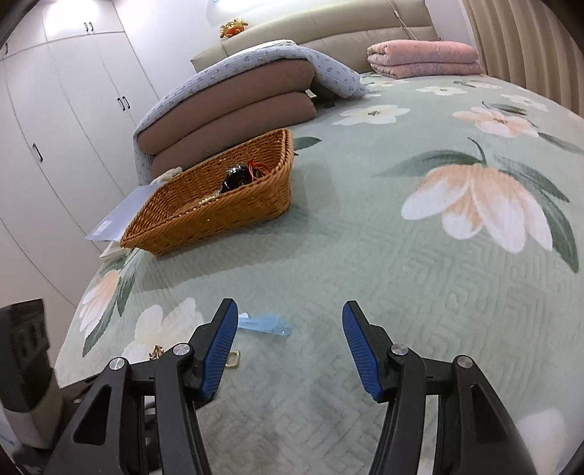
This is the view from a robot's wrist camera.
Operator: Which is the more faraway one, the surface at (x=430, y=296) or the surface at (x=314, y=166)?
Robot: The surface at (x=314, y=166) is further.
Operator: Which is the more faraway one, the surface at (x=355, y=146) or the surface at (x=238, y=251)?
Robot: The surface at (x=355, y=146) is further.
Operator: Which is the more faraway one, the surface at (x=381, y=341) or the surface at (x=202, y=67)?
Robot: The surface at (x=202, y=67) is further.
Operator: Where along the depth axis is the surface at (x=140, y=130), counting from the camera?
Robot: It's roughly 0.615 m from the lens.
